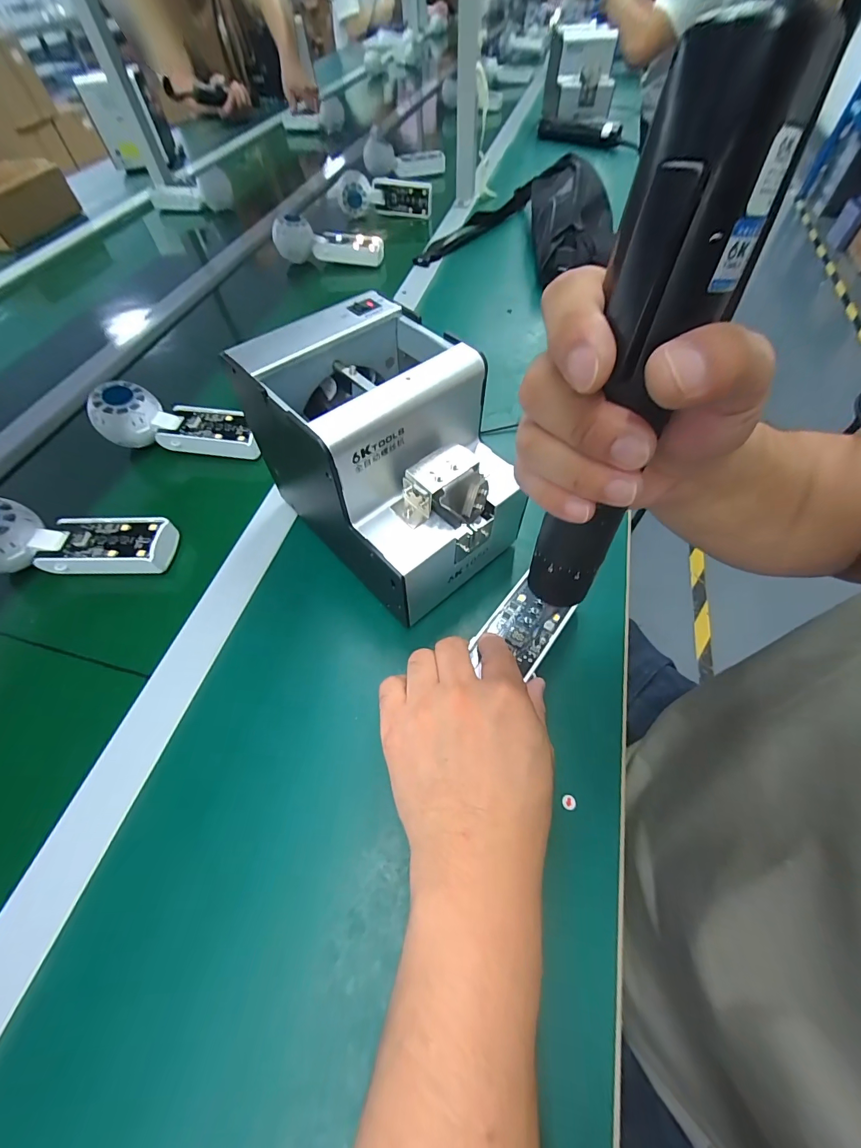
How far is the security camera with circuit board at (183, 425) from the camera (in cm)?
42.0
